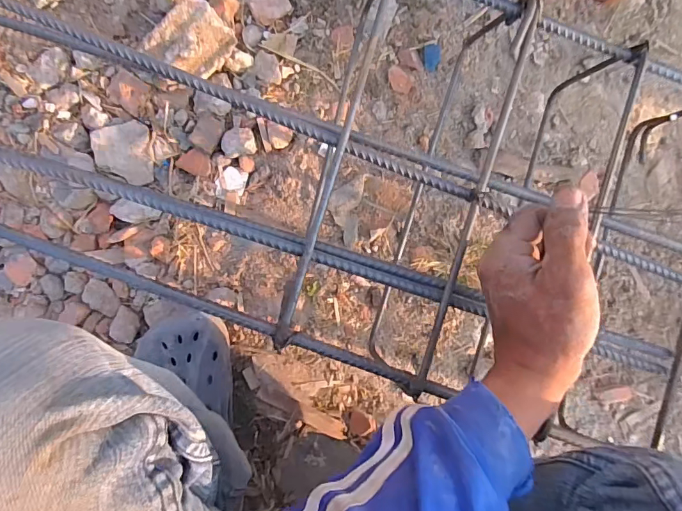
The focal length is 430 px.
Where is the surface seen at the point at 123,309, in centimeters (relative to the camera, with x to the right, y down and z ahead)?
(-25.6, 6.1, 50.4)

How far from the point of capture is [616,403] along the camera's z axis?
24.26 inches

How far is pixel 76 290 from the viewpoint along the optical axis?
1.601 feet

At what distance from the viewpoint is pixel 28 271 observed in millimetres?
477

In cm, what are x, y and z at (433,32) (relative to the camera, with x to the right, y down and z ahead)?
(11.1, -27.1, 50.5)

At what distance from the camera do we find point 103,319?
0.50 meters

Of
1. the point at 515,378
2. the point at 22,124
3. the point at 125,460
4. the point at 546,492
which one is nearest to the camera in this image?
the point at 125,460

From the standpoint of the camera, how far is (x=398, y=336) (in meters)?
0.55

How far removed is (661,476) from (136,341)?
0.48 m

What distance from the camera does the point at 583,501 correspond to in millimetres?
298

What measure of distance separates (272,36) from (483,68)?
0.26 m

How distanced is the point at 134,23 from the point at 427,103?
359mm

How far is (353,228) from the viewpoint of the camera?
1.716 ft

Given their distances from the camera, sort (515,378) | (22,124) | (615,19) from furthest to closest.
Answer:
(615,19) > (22,124) > (515,378)

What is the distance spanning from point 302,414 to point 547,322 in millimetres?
349

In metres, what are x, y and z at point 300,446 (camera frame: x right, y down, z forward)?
(-0.051, 0.227, 0.544)

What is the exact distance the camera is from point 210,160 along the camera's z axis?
0.49 metres

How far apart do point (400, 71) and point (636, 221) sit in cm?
37.2

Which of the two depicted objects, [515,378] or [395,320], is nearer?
[515,378]

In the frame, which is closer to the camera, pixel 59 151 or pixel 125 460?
pixel 125 460

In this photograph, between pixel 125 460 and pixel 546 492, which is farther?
pixel 546 492

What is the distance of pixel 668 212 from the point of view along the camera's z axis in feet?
1.93

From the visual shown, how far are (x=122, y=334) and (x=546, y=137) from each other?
564 mm
